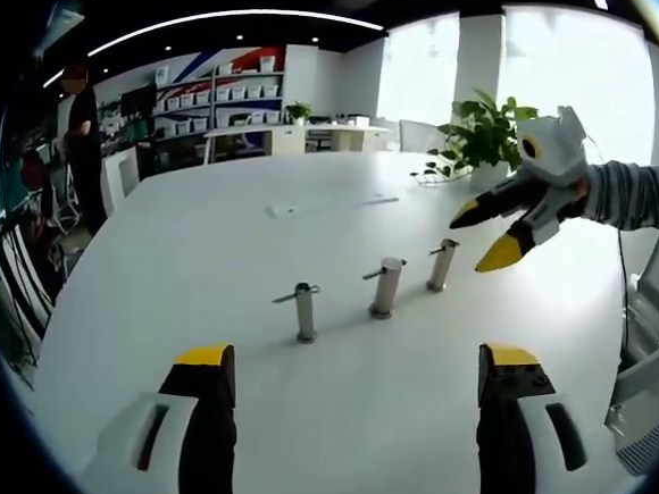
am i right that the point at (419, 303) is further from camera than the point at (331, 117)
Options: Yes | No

No

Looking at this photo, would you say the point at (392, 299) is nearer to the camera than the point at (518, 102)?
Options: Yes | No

Yes

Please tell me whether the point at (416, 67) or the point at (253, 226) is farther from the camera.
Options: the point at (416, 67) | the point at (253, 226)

the point at (416, 67)

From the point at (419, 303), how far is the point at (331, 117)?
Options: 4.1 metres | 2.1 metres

4.1 metres

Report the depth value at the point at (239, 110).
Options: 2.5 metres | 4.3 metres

4.3 metres

